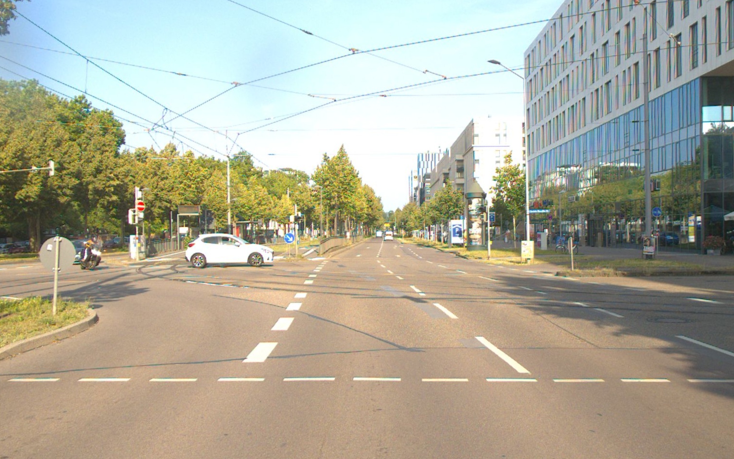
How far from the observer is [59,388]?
25.6ft

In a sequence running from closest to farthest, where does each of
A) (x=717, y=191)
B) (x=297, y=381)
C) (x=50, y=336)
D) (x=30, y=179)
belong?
(x=297, y=381) < (x=50, y=336) < (x=717, y=191) < (x=30, y=179)

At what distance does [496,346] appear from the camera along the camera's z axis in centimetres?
1027

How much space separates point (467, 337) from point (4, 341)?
613 cm

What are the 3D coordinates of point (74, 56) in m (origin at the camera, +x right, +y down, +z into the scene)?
(-7.56, -4.28, 20.54)

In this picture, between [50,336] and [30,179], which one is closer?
[50,336]

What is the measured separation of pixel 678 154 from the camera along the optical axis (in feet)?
170

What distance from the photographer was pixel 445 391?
295 inches

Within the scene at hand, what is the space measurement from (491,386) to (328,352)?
2739 mm

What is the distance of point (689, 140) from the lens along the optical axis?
49490mm

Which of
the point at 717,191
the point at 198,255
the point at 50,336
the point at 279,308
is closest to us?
the point at 50,336

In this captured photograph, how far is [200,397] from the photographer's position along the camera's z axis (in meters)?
7.47

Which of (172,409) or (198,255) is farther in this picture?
(198,255)

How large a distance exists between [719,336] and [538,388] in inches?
192

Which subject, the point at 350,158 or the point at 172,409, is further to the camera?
the point at 350,158

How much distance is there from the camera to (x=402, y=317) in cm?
1351

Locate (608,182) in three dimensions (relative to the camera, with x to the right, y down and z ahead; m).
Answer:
(21.46, -3.94, 68.26)

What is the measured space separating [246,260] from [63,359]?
26457mm

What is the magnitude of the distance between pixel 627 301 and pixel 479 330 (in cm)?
603

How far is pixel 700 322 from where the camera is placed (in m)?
12.5

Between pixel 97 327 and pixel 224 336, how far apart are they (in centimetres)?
254

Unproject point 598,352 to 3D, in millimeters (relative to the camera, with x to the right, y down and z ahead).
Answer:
(2921, 1478, 9703)

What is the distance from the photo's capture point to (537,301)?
1659cm
